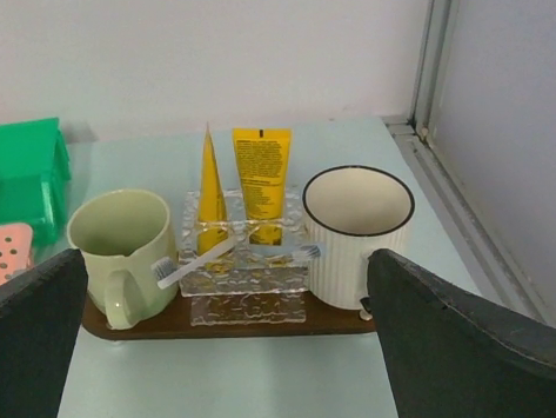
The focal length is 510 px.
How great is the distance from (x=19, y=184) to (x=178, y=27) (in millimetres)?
301

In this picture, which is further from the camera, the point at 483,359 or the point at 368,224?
the point at 368,224

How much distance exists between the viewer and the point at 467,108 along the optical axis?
26.45 inches

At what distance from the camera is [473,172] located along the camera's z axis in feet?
2.19

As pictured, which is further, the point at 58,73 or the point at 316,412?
the point at 58,73

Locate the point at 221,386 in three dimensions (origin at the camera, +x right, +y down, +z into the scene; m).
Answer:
(-0.047, 0.147, 0.417)

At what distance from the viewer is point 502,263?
22.35 inches

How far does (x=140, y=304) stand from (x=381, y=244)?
0.650ft

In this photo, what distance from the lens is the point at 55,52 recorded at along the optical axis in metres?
0.67

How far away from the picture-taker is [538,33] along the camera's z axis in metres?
0.52

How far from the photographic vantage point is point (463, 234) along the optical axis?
1.942 ft

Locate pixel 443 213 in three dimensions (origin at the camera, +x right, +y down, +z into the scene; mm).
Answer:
(194, 5, 621)

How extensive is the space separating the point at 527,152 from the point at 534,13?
139mm

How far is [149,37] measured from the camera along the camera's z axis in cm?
67.6

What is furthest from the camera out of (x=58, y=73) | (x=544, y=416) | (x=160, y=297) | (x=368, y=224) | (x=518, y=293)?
(x=58, y=73)

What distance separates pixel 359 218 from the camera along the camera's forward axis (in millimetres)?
467

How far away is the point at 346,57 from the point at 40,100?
0.45 meters

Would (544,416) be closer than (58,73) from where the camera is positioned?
Yes

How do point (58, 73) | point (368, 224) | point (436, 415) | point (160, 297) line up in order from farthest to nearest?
point (58, 73)
point (368, 224)
point (160, 297)
point (436, 415)

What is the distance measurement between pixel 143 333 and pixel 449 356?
38.0 cm

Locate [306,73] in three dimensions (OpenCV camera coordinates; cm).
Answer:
(4.0, -19.8, 74.5)

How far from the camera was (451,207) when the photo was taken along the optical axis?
0.63 metres

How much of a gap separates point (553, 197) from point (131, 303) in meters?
0.41
